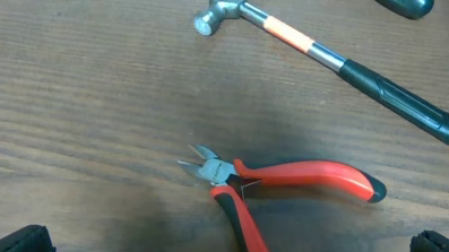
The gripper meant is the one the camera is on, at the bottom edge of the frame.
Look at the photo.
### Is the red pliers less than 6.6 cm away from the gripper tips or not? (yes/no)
no

